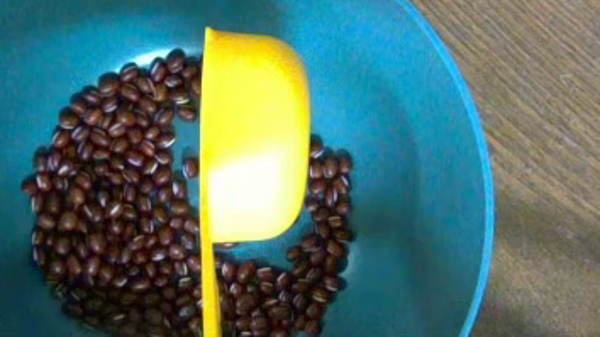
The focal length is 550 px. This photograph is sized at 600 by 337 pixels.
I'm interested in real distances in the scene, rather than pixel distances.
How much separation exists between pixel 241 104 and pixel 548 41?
0.183 m

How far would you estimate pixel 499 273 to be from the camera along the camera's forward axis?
26.4cm

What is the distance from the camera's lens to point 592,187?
27.0 centimetres

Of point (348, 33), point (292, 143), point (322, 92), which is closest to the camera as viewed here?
point (292, 143)

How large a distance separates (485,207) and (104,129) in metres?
0.134

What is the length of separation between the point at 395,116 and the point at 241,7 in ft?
0.213

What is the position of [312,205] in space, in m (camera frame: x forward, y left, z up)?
(0.214, -0.004, -0.015)

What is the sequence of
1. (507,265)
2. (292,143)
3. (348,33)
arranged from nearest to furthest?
(292,143) → (348,33) → (507,265)

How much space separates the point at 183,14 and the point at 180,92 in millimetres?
28

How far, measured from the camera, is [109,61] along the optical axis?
0.654 feet

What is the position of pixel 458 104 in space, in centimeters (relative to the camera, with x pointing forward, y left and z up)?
(16.0, -4.3, 1.7)

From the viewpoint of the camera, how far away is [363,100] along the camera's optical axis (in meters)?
0.200

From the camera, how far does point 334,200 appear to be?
213 mm

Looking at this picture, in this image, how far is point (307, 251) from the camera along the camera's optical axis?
212 millimetres

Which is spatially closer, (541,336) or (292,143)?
(292,143)

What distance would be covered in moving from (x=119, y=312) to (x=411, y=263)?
0.354 ft

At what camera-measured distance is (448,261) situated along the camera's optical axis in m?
0.171

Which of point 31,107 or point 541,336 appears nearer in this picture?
point 31,107

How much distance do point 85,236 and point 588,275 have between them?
0.741ft

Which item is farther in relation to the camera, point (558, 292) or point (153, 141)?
point (558, 292)

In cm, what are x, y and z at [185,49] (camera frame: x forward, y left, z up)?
(20.7, 4.3, 4.4)

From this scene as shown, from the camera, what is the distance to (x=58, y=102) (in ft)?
0.641

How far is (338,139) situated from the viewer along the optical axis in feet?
0.701
